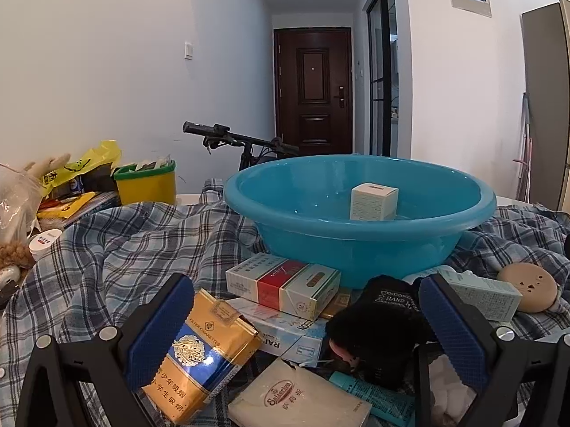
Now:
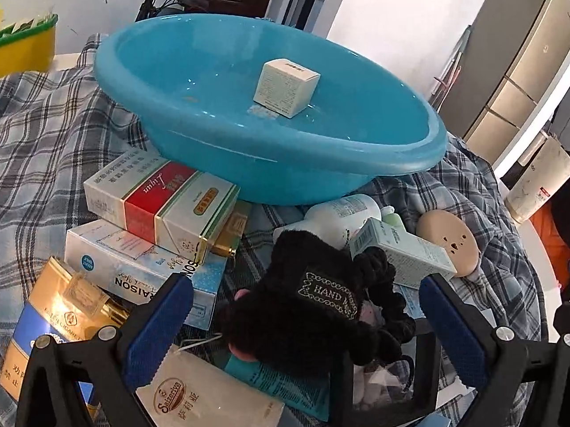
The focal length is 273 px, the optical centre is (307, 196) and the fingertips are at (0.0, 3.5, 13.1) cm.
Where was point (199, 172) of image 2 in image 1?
[310, 264]
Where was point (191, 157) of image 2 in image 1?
[304, 253]
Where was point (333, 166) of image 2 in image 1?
[409, 240]
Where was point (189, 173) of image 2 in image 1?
[303, 265]
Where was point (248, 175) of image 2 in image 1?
[347, 261]
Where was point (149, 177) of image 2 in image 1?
[273, 268]
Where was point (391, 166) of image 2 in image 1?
[452, 228]
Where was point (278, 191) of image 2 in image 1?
[371, 272]
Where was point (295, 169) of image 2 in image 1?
[383, 254]
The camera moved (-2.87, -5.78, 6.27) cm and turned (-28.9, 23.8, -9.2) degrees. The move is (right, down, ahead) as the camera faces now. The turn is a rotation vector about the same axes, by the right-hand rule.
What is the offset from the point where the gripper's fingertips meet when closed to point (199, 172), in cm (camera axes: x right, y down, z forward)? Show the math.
In image 1: (310, 264)
Lens distortion: small
Corrected for the turn = (310, 264) rotated by (28.9, -23.8, 9.2) degrees = (187, 111)
Parallax in y = 111 - 172 = -61 px
Pixels from centre = 111 - 196 = -85 px
Depth = (focal length * move down - pixels from centre * move ahead) / parallax = (273 * (-5.78) - (-85) * 6.27) / (-61) = (-1577.94 - (-532.95)) / (-61) = -1044.99 / (-61) = 17.1 cm
Right of the camera: about -7.2 cm
Down from the camera: about -1.6 cm
From the fingertips = (right, down, depth) - fingertips = (-7.2, -1.6, 17.1) - (0.0, 3.5, 13.1) = (-7.2, -5.1, 4.0) cm
Between the fingers? no
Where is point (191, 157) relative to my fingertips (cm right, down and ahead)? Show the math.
In image 1: (304, 253)
Lens distortion: too large to triangulate
Depth by eye: about 16.2 cm
Right of the camera: about -7.4 cm
Down from the camera: about -2.5 cm
From the fingertips = (right, down, depth) - fingertips = (-7.4, -2.5, 16.2) - (0.0, 3.5, 13.1) = (-7.4, -6.0, 3.1) cm
Between the fingers? no
